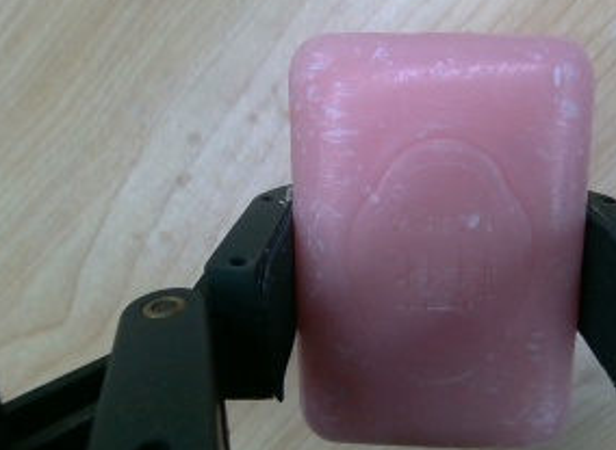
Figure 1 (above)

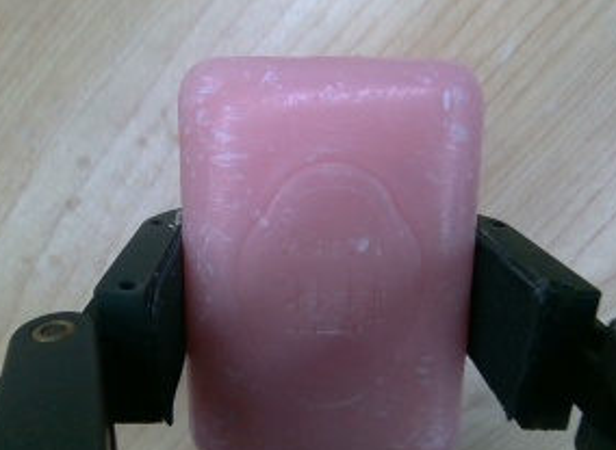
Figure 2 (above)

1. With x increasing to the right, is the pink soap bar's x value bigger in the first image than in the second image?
Yes.
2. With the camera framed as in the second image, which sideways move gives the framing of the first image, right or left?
Left.
